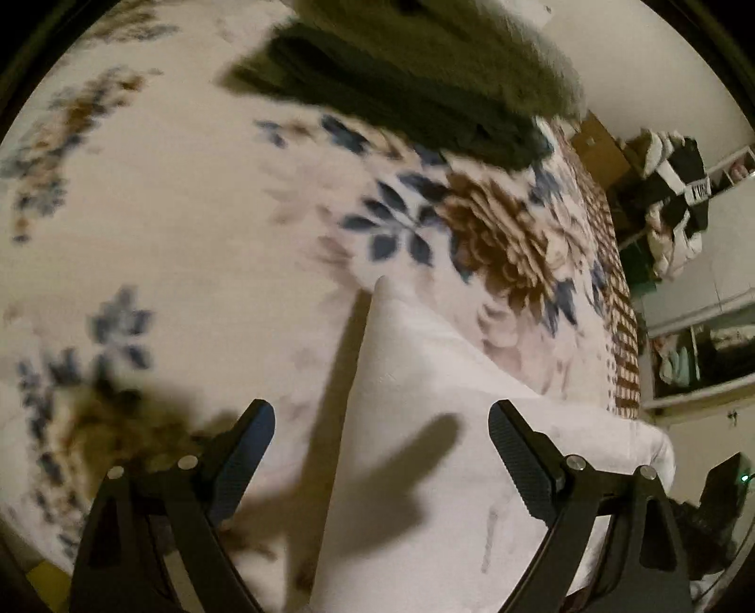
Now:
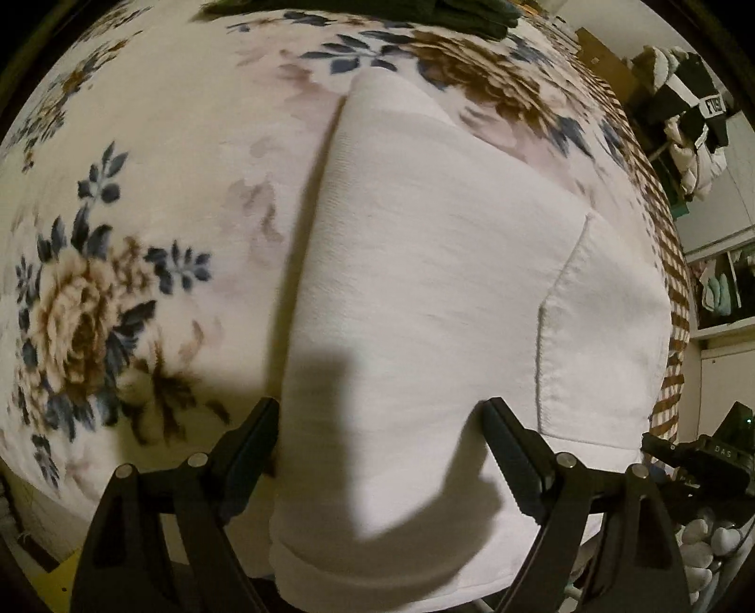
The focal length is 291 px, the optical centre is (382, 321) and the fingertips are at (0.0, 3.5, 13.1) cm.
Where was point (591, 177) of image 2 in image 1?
[571, 348]
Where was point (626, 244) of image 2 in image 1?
[585, 405]
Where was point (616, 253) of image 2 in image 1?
[573, 423]
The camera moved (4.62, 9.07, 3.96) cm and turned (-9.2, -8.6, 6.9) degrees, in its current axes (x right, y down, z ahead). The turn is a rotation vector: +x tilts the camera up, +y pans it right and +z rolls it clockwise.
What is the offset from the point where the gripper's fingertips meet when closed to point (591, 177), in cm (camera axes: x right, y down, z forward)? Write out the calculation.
Same point in image 1: (571, 348)
Lens distortion: too large to triangulate
Estimated depth ≈ 18.1 cm
Right of the camera ≈ 18.3 cm
Down from the camera ≈ -12.7 cm
From the fingertips = (right, down, depth) − fingertips = (18.3, -12.7, 18.1) − (0.0, 3.5, 13.1) = (18.3, -16.2, 5.0) cm
Would the fingertips close on that exact spot? no
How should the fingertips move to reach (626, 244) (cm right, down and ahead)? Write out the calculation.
Same point in image 1: (585, 405)
Lens distortion: too large to triangulate
Estimated depth ≈ 17.3 cm
Right of the camera ≈ 20.5 cm
Down from the camera ≈ -6.5 cm
From the fingertips = (right, down, depth) − fingertips = (20.5, -6.5, 17.3) − (0.0, 3.5, 13.1) = (20.5, -10.0, 4.2) cm
Would the fingertips close on that exact spot? no
